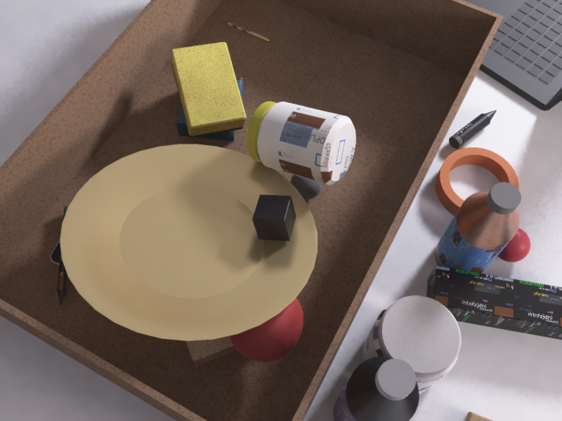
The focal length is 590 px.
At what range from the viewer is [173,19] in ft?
2.641

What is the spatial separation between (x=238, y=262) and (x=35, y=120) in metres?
0.387

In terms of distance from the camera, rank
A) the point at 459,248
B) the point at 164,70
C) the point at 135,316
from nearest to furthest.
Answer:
1. the point at 135,316
2. the point at 459,248
3. the point at 164,70

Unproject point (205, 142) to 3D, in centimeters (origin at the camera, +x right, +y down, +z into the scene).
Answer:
(-10.1, -9.0, 79.0)

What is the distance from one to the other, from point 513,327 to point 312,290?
9.08 inches

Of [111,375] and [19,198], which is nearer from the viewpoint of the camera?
[111,375]

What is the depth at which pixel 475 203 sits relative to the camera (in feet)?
2.014

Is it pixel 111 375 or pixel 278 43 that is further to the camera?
pixel 278 43

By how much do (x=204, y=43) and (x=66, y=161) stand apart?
0.918ft

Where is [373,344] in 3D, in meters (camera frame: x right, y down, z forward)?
(0.093, 0.134, 0.595)

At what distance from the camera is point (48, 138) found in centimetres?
67.2

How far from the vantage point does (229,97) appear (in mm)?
750

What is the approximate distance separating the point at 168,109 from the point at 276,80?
0.517 feet

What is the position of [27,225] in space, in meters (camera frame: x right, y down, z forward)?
(-0.304, 0.018, 0.712)

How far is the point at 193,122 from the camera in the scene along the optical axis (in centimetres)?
73.2

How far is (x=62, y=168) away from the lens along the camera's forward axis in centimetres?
72.3

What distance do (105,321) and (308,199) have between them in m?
0.281

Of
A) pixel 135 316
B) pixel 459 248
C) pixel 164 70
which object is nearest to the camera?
pixel 135 316

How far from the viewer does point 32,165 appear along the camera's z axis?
669mm

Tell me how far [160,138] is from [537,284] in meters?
0.500

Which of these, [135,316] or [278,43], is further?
[278,43]

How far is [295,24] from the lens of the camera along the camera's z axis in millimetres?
891

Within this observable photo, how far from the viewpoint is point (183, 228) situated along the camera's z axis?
640mm
